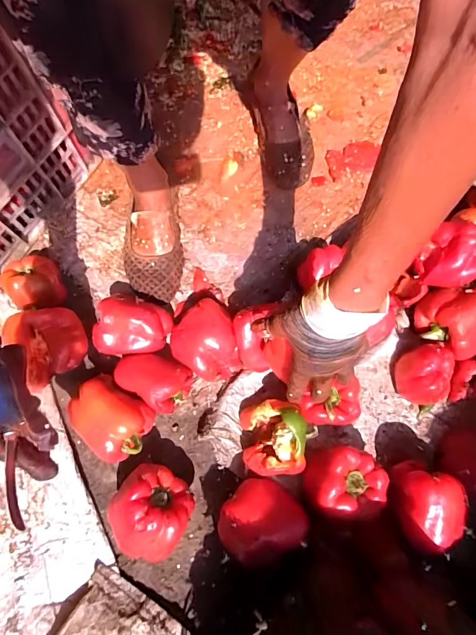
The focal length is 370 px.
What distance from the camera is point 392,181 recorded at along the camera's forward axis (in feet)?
0.81

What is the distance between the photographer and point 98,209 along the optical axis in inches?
25.40

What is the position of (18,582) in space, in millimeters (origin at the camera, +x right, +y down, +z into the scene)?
(-281, 338, 477)

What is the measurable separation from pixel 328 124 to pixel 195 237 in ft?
1.11

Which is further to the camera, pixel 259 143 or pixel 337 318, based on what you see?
pixel 259 143

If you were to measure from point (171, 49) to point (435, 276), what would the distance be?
26.48 inches

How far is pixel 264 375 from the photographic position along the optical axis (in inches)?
21.86

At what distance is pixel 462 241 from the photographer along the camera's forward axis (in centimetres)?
50.7

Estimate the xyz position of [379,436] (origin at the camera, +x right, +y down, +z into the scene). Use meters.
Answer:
(0.205, 0.171, 0.538)

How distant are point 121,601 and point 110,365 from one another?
306mm

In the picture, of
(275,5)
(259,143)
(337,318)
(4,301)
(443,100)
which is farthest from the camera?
(259,143)

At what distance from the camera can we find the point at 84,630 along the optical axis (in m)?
0.44

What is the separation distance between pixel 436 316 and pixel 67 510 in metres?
0.58

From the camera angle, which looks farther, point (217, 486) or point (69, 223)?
point (69, 223)

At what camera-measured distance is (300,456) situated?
0.46 metres

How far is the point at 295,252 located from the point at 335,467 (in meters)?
0.34

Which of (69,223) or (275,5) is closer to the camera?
(275,5)

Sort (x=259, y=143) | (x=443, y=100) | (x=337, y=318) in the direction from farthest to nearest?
1. (x=259, y=143)
2. (x=337, y=318)
3. (x=443, y=100)

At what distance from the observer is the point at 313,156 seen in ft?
2.20

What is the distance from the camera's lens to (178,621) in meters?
0.47

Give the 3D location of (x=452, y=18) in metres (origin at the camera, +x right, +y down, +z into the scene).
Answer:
(0.107, -0.149, 0.187)

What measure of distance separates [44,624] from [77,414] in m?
0.26

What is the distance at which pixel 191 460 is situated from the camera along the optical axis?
533 mm
